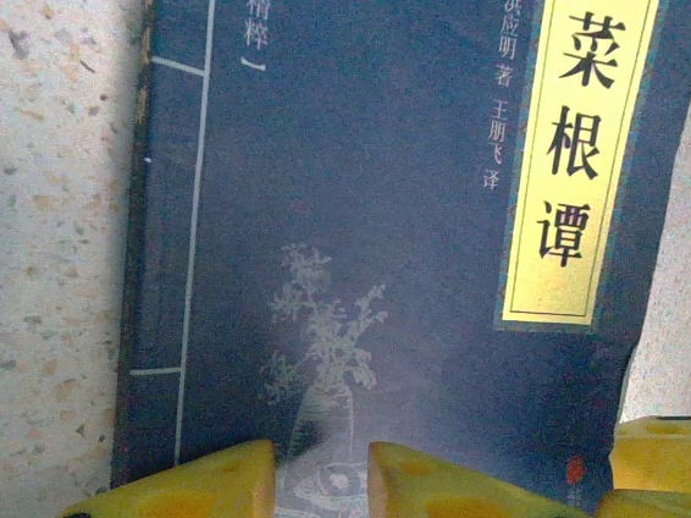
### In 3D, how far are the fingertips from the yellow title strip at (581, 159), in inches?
3.8

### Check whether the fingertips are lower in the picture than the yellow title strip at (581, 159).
yes

